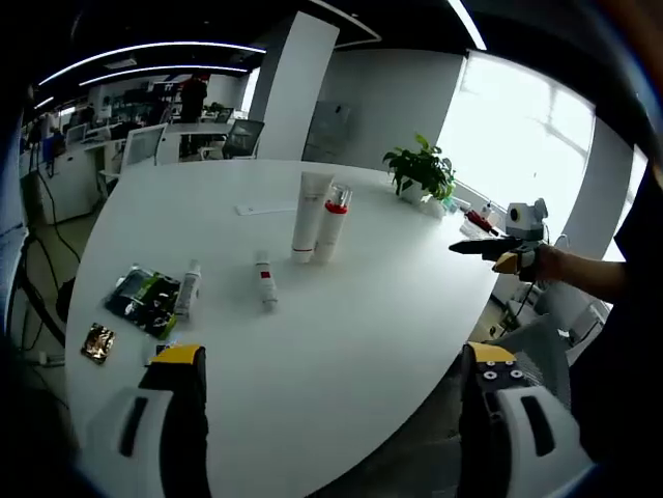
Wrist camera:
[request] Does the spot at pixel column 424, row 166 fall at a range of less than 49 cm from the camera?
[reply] no
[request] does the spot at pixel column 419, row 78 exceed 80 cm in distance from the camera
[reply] yes
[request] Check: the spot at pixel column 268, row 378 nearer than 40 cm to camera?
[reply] yes
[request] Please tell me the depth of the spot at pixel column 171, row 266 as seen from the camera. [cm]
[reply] approx. 32.7 cm
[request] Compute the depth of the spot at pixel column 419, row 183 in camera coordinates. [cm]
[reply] approx. 101.1 cm
